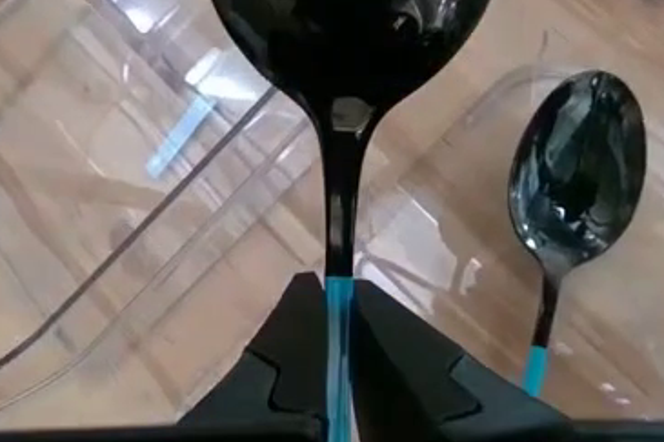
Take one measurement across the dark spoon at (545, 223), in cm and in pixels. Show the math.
True span: about 3.5 cm
Opposite edges: (509, 209), (607, 248)
Apparent span = sqrt((607 - 509)^2 + (248 - 209)^2) = 105 px
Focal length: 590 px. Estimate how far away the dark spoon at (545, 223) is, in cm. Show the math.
Distance = focal length * true span / apparent span = 590 * 3.5 / 105 = 19.7 cm
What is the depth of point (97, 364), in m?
0.271
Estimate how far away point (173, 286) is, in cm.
26.4
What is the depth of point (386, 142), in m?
0.241
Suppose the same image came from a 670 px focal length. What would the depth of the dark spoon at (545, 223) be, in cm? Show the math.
Distance = focal length * true span / apparent span = 670 * 3.5 / 105 = 22.3 cm
